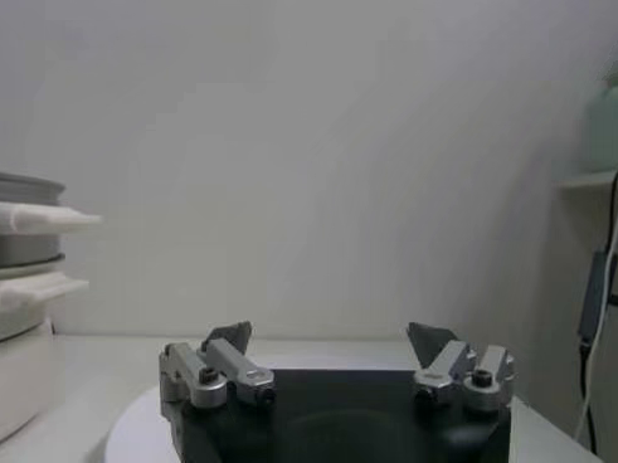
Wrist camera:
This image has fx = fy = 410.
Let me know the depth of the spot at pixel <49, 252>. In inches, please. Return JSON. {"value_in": 15.3}
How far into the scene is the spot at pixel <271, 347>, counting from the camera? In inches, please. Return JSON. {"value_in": 24.9}
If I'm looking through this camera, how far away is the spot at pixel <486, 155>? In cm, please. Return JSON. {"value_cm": 70.1}
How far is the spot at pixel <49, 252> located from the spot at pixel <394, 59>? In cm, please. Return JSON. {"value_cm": 57.3}
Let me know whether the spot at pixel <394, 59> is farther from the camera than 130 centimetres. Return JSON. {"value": false}
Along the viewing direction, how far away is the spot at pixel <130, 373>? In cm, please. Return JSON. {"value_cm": 51.5}
